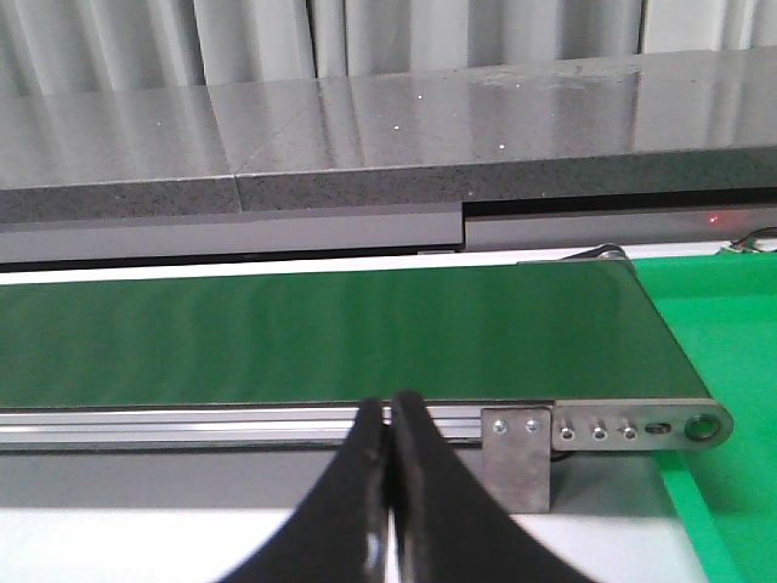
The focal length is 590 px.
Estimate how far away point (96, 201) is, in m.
0.535
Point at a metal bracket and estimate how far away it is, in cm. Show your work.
Location: (523, 457)
Opposite edges: (483, 460), (550, 460)
Apparent span = 550 - 483 = 67 px
Physical span ≈ 3.0 cm
Depth = focal length · physical span / apparent span = 590 · 3.0 / 67 = 26.4 cm
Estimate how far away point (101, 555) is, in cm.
28.7
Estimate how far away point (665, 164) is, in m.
0.490
